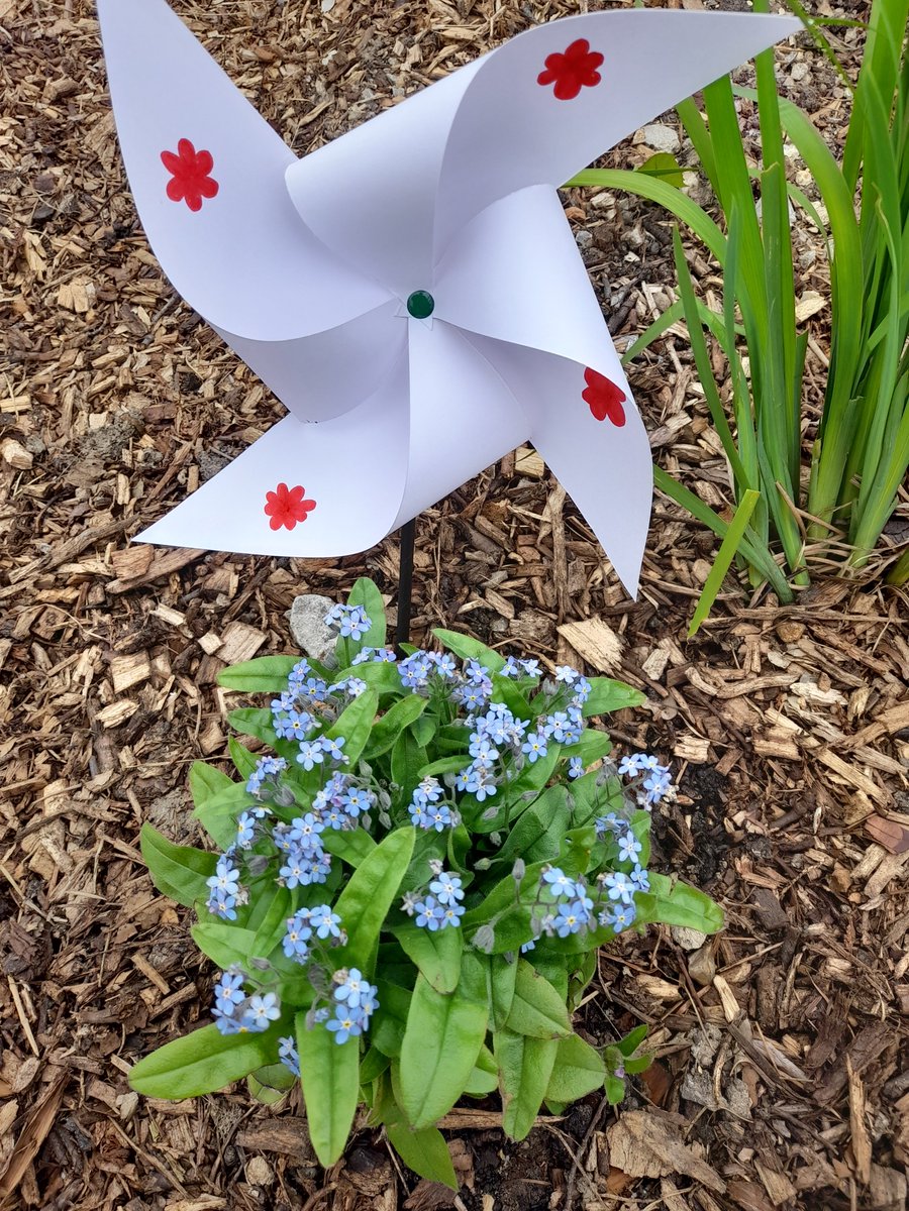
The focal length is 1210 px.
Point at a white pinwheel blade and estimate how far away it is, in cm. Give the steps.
Pixel: (582, 96)
Opposite edges: (440, 176), (793, 19)
Span in the image = sqrt((793 - 440)^2 + (176 - 19)^2) = 386 px
True span: about 13.8 cm
Depth = focal length * true span / span in the image = 1210 * 13.8 / 386 = 43.3 cm
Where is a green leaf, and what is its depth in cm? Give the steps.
Pixel: (437, 1052)
Opposite edges: (422, 1126), (450, 993)
Span in the image = sqrt((450 - 422)^2 + (1126 - 993)^2) = 136 px
True span: about 4.6 cm
Depth = focal length * true span / span in the image = 1210 * 4.6 / 136 = 40.9 cm
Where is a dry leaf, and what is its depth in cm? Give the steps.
Pixel: (655, 1150)
Opposite edges: (610, 1128), (725, 1183)
Span in the image = sqrt((725 - 610)^2 + (1183 - 1128)^2) = 127 px
True span: about 5.5 cm
Depth = focal length * true span / span in the image = 1210 * 5.5 / 127 = 52.4 cm
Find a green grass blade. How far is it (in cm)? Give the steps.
Pixel: (723, 559)
Opposite edges: (690, 638), (752, 489)
Span in the image = sqrt((752 - 690)^2 + (638 - 489)^2) = 161 px
True span: about 7.1 cm
Depth = focal length * true span / span in the image = 1210 * 7.1 / 161 = 53.4 cm
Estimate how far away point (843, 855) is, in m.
0.599
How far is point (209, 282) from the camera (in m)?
0.473
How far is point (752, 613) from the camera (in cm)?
66.3
